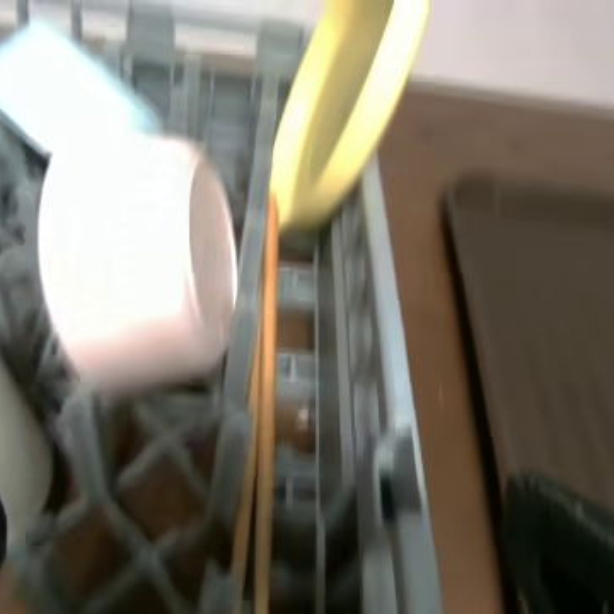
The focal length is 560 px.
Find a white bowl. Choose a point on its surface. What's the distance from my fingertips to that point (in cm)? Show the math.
Where the fingertips would meet: at (242, 504), depth: about 9.5 cm
White bowl: at (135, 219), depth: about 19.4 cm
Ahead = object depth - fingertip depth = 19.4 - 9.5 = 9.9 cm
Right of the fingertips: about -3.8 cm
Down from the fingertips: about -6.5 cm
Distance = sqrt(ahead^2 + right^2 + down^2) = sqrt(9.9^2 + (-3.8)^2 + (-6.5)^2) = 12.4 cm
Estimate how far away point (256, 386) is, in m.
0.260
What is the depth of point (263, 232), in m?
0.261
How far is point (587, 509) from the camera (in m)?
0.077
